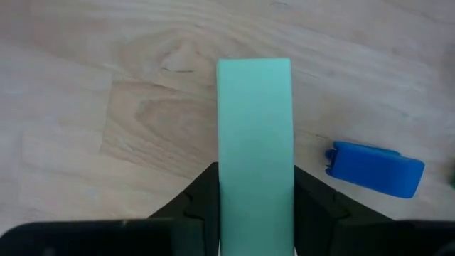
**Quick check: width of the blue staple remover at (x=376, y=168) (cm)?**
2.0 cm

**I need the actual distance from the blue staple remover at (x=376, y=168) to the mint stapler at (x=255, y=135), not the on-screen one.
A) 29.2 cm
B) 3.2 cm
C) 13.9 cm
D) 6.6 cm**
D

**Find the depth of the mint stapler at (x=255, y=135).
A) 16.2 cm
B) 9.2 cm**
B

